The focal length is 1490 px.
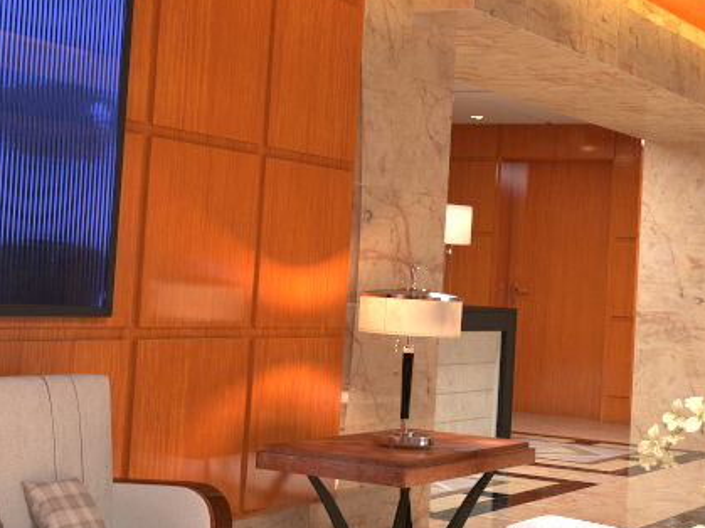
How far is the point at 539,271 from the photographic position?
51.9 ft

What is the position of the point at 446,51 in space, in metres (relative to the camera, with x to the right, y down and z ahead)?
(0.52, -1.16, 8.10)

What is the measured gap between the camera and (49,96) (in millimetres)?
5326

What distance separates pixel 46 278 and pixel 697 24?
301 inches

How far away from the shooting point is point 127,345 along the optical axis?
5.85 meters

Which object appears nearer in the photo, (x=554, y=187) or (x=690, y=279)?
(x=690, y=279)

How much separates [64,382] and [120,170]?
2.97 ft

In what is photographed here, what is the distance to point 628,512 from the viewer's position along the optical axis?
9.10m

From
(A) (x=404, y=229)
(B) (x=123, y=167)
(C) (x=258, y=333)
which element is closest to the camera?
(B) (x=123, y=167)

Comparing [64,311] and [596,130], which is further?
[596,130]

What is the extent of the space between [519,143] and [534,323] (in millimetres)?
1921

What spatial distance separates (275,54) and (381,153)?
112 centimetres

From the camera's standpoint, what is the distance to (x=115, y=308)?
5.78 meters

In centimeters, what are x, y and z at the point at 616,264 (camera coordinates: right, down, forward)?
(267, 1, 1497)

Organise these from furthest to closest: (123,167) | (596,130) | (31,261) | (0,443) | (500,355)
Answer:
1. (596,130)
2. (500,355)
3. (123,167)
4. (31,261)
5. (0,443)

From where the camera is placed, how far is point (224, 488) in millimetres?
6446

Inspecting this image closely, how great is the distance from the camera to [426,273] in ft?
26.3

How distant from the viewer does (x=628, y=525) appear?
858 centimetres

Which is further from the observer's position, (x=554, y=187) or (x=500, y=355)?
(x=554, y=187)

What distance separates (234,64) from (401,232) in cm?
173

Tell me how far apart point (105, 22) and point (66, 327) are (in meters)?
1.13

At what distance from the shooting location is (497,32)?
27.0 ft

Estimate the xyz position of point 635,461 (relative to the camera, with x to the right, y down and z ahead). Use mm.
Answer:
(2244, 1566, 11820)
